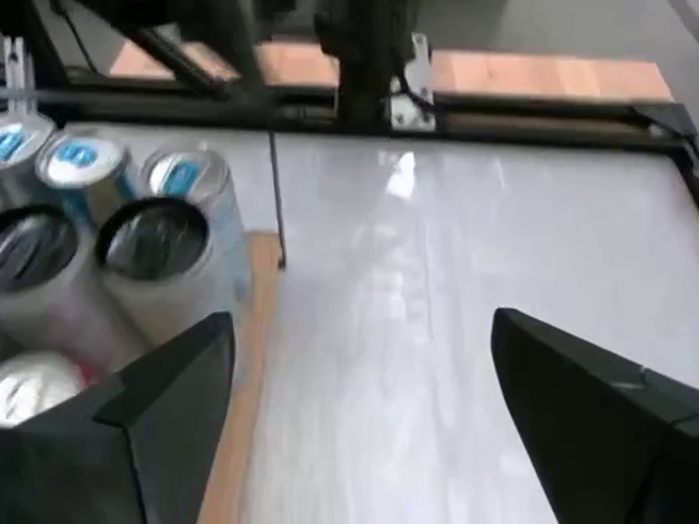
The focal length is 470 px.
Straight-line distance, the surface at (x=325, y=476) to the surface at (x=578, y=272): 305 mm.
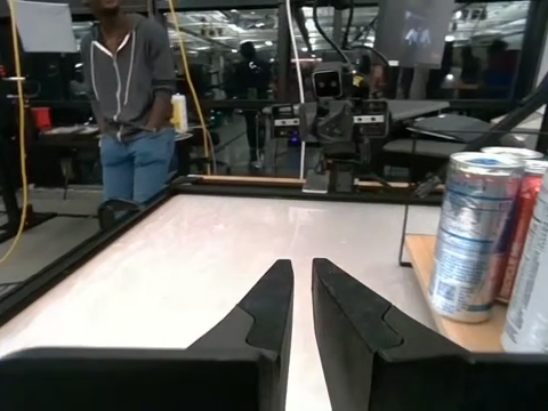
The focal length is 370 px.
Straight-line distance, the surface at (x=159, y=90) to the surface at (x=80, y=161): 2351 mm.
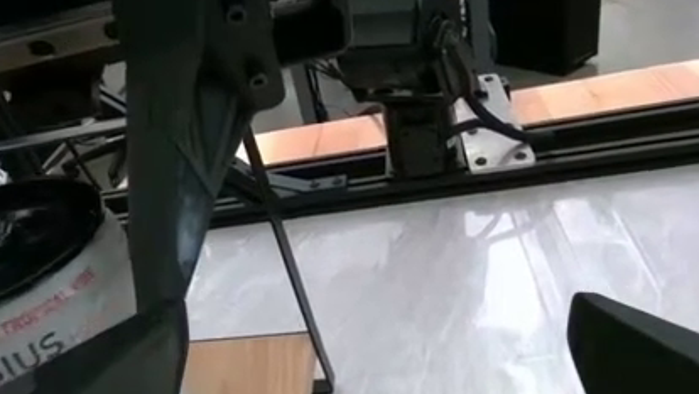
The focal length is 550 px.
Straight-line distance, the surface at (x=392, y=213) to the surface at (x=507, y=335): 164 mm.
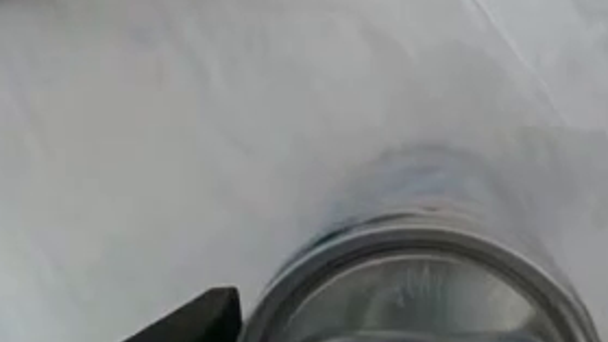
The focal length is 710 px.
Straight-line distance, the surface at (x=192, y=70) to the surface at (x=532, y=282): 162 mm.
